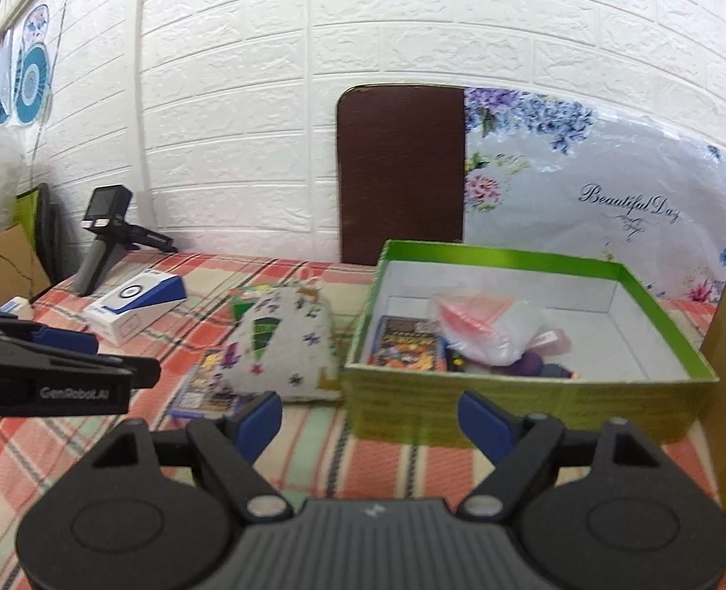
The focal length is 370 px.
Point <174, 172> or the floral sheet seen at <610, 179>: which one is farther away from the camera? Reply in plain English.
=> Point <174, 172> is the more distant one.
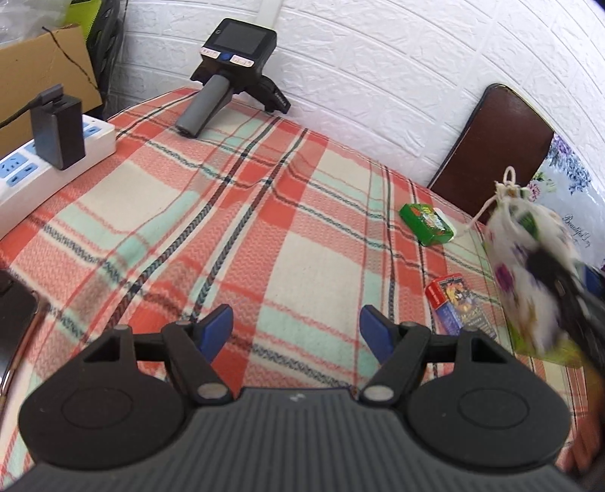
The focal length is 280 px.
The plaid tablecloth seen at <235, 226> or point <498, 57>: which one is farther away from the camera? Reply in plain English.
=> Point <498, 57> is the more distant one.
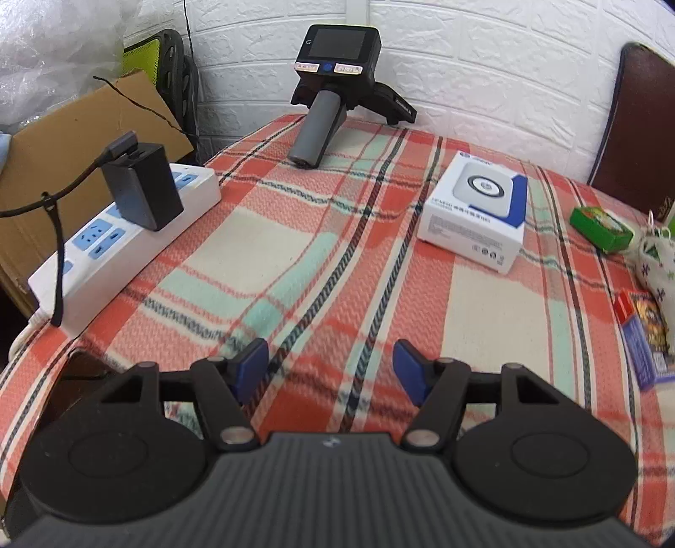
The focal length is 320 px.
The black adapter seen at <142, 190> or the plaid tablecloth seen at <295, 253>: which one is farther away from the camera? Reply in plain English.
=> The plaid tablecloth is the more distant one.
